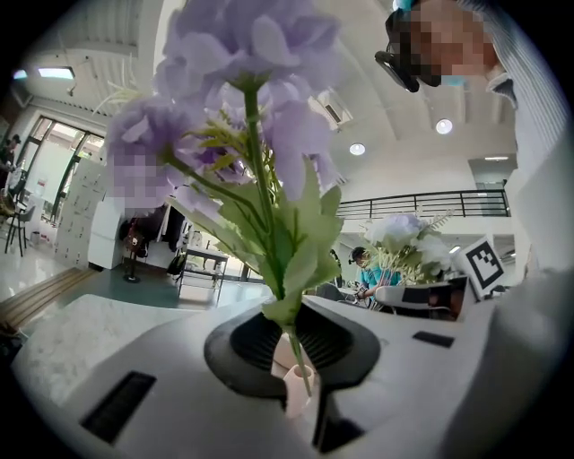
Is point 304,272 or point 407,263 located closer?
point 304,272

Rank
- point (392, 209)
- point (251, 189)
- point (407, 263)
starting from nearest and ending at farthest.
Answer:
1. point (251, 189)
2. point (407, 263)
3. point (392, 209)

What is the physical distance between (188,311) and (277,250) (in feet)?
1.88

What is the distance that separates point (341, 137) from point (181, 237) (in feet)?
19.43

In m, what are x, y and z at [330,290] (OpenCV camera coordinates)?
(0.545, 0.767, 1.549)

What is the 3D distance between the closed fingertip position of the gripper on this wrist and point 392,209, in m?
5.16

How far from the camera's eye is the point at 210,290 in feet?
7.57

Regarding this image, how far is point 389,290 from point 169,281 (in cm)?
314.5

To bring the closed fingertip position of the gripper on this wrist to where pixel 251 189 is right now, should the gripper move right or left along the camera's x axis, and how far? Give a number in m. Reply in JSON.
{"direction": "left", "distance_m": 0.029}

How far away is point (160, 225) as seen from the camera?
5.829ft

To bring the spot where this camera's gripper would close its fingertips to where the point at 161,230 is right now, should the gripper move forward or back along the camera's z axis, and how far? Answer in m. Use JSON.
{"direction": "forward", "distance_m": 1.720}

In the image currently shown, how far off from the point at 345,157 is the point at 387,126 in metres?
2.03

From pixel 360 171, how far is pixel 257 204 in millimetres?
6088

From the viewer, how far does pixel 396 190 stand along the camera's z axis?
12.215ft

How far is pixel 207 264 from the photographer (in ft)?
7.66

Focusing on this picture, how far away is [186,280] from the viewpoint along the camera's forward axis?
2046mm

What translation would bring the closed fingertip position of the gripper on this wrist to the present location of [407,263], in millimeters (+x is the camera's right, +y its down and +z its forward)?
(201, 5, 74)

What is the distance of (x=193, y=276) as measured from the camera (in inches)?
85.70

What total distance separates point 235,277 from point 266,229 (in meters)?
3.90

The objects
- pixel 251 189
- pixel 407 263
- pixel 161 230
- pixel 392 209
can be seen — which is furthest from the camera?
pixel 392 209

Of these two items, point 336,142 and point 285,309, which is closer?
point 285,309

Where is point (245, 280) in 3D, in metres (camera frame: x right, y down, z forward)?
(-1.180, 1.462, 3.647)

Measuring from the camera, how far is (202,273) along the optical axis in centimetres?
218.8

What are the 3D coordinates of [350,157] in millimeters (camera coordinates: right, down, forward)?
(2685, -3042, 5001)

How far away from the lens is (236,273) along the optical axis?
11.497 feet

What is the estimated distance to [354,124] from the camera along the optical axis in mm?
3808
